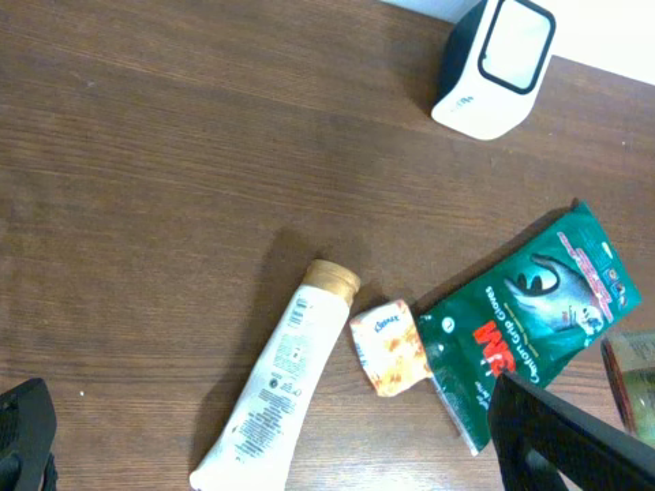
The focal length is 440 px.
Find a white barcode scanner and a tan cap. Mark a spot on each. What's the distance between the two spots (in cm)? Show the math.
White barcode scanner: at (498, 45), depth: about 43.2 cm
Tan cap: at (329, 277), depth: about 37.1 cm
Difference in the image plane: about 28.4 cm
Depth difference = 43.2 - 37.1 = 6.1 cm
Distance = sqrt(difference in the image plane^2 + depth difference^2) = sqrt(28.4^2 + 6.1^2) = 29.0 cm
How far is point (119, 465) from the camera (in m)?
0.338
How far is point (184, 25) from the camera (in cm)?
41.2
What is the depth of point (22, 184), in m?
0.348
